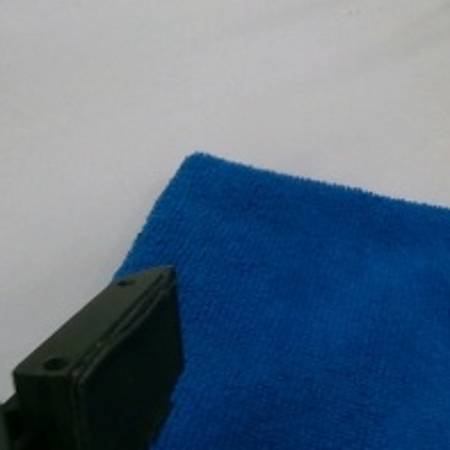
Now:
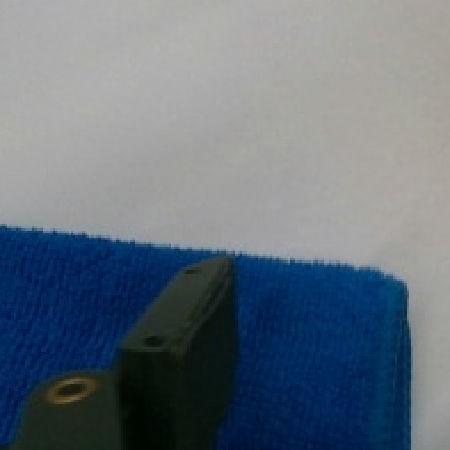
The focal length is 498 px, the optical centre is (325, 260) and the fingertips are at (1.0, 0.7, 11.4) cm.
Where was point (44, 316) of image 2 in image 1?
[331, 238]
